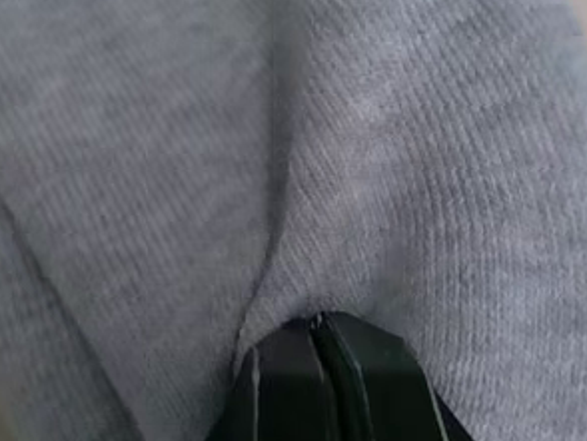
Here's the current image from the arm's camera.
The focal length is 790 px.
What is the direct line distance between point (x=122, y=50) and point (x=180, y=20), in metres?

Approx. 0.009 m

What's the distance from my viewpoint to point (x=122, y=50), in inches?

Approx. 3.8 in

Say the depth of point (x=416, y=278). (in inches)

Approx. 3.7 in

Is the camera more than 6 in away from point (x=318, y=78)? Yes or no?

No

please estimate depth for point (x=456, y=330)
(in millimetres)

Approx. 92 mm

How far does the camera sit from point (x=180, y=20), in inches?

Approx. 4.0 in

